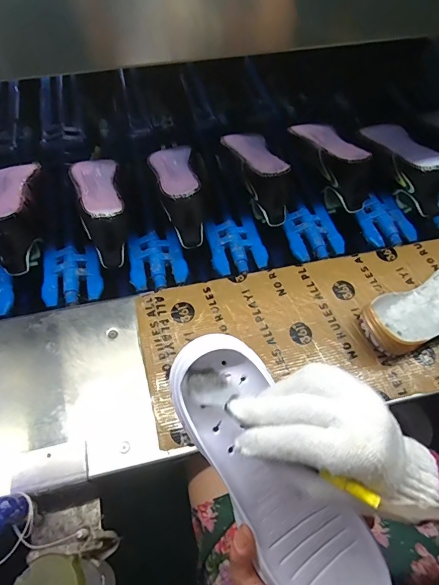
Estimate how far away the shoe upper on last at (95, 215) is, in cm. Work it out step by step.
Edges: (91, 160), (111, 269)
Real size ~ 18.6 cm
Size in pixels = sqrt((111 - 91)**2 + (269 - 160)**2) = 111 px
Focal length ~ 390 px
Depth = focal length * real size / size in pixels = 390 * 18.6 / 111 = 65.4 cm
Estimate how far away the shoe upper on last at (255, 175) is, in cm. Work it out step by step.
Edges: (238, 134), (282, 225)
Real size ~ 18.0 cm
Size in pixels = sqrt((282 - 238)**2 + (225 - 134)**2) = 101 px
Depth = focal length * real size / size in pixels = 390 * 18.0 / 101 = 69.5 cm
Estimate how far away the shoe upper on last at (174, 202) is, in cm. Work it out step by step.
Edges: (168, 148), (196, 248)
Real size ~ 17.6 cm
Size in pixels = sqrt((196 - 168)**2 + (248 - 148)**2) = 104 px
Depth = focal length * real size / size in pixels = 390 * 17.6 / 104 = 66.0 cm
